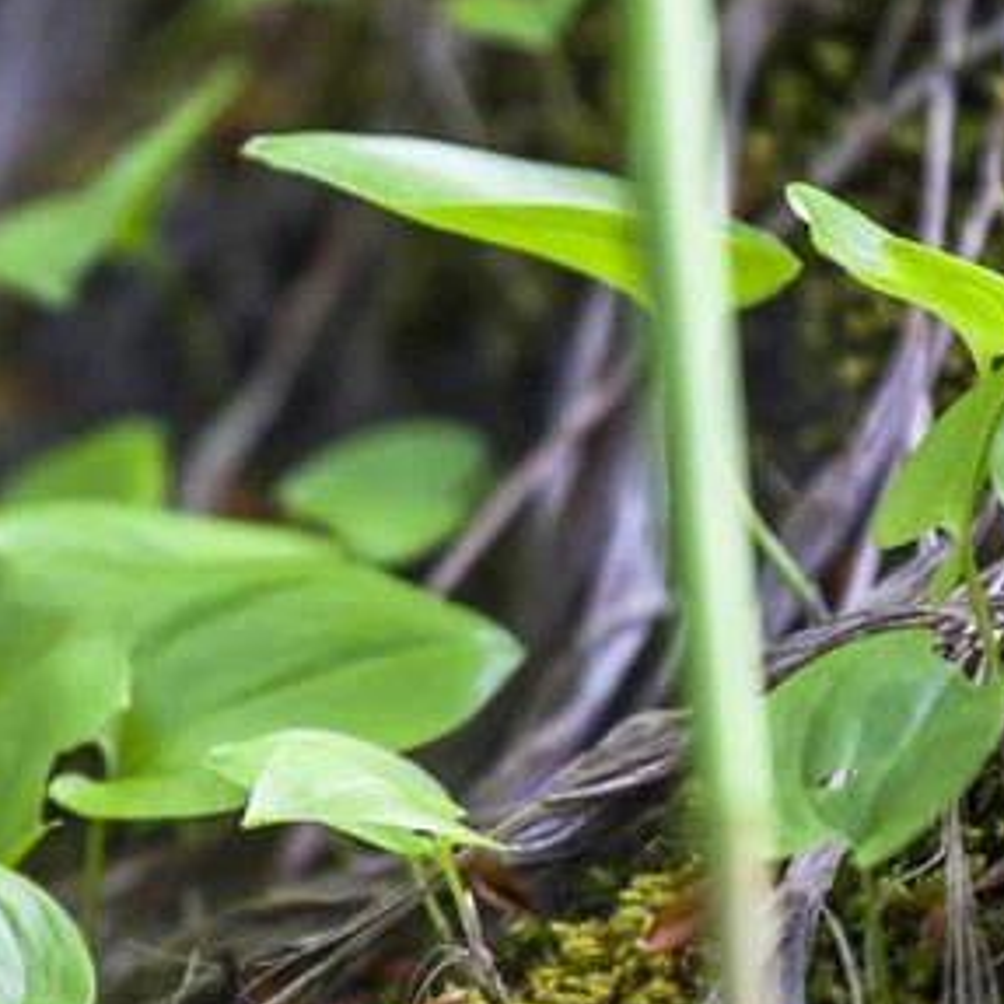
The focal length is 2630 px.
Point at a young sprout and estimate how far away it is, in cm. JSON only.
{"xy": [879, 764], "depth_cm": 36.9}
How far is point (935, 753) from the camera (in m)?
0.36
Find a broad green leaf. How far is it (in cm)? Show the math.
Pixel: (512, 204)
Edge pixels: (253, 141), (792, 274)
Apparent span = √((792 - 253)² + (274 - 141)²) = 555 px
True span ≈ 8.9 cm
Distance from the camera = focal length · true span / apparent span = 2630 · 8.9 / 555 = 42.2 cm
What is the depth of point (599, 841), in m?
0.45
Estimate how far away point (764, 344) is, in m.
0.56
